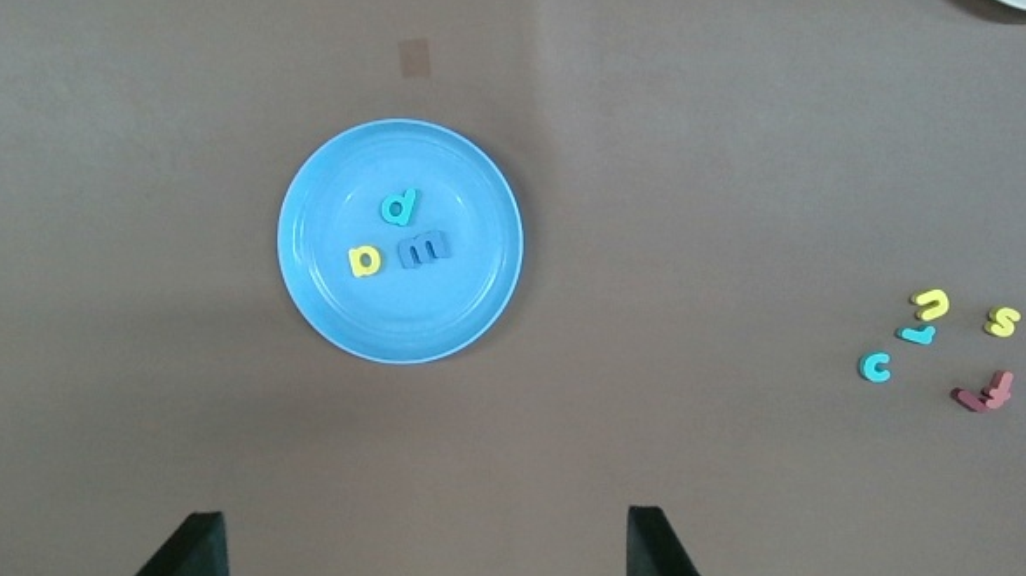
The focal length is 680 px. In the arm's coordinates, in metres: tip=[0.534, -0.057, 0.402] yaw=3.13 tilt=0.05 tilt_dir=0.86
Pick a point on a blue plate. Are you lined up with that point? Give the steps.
Blue plate: at (400, 227)
Spot straight below the gripper: (477, 278)
Error right in the picture ≈ -0.064 m
Error up in the picture ≈ 0.043 m
Picture right, in the arm's axes = (cos(yaw), sin(yaw)) = (cos(3.13), sin(3.13)) = (-1.000, 0.012)
Picture up, in the arm's axes = (-sin(yaw), cos(yaw)) = (-0.012, -1.000)
Move = error right · picture right + error up · picture up = -0.064 · (-1.000, 0.012) + 0.043 · (-0.012, -1.000) = (0.063, -0.044) m
Target = tip + move = (0.534, -0.057) + (0.063, -0.044) = (0.597, -0.101) m
Length of the move = √(0.063² + (-0.044)²) = 0.077 m
Lined up (within 0.02 m)? 0.077 ≥ 0.02, so no
